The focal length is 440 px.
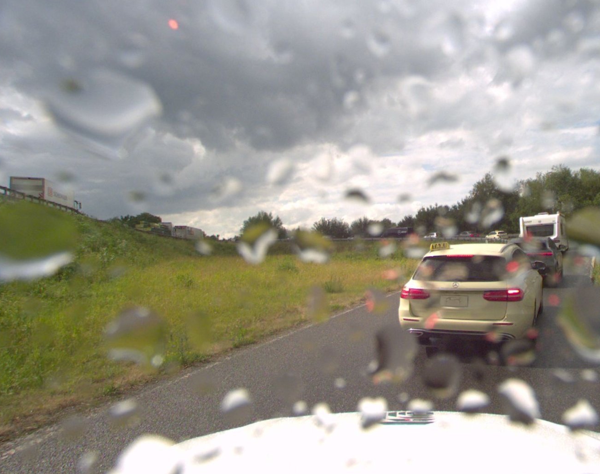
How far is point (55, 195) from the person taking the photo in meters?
47.9

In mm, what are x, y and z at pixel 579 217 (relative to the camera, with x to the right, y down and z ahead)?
(41146, -2827, 58624)

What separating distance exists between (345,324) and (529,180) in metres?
75.9

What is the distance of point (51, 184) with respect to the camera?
4691cm

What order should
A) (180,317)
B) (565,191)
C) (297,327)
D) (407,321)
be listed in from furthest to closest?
1. (565,191)
2. (180,317)
3. (297,327)
4. (407,321)

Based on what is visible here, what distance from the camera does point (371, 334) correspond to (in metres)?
7.33

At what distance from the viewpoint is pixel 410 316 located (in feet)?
18.7

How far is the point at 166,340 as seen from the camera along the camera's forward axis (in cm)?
868

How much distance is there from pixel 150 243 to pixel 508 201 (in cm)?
5537

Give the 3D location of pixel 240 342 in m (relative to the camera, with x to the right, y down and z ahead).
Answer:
(-0.84, 1.63, 7.29)

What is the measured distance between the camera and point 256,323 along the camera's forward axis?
9.53m

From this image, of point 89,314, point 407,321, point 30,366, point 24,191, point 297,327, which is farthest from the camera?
point 24,191

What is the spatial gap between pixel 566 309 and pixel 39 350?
30.8ft

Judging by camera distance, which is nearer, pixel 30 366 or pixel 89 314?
pixel 30 366

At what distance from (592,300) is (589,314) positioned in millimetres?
1907

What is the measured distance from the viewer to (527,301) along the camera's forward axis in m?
5.30

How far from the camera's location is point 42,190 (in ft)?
147

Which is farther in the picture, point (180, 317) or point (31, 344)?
point (180, 317)

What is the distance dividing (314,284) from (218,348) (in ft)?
30.5

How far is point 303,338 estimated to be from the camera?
7501mm

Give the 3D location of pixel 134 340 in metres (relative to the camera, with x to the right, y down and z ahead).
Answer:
(-2.83, 1.84, 8.77)

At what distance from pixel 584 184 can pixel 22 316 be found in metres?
73.5

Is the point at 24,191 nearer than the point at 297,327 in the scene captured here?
No
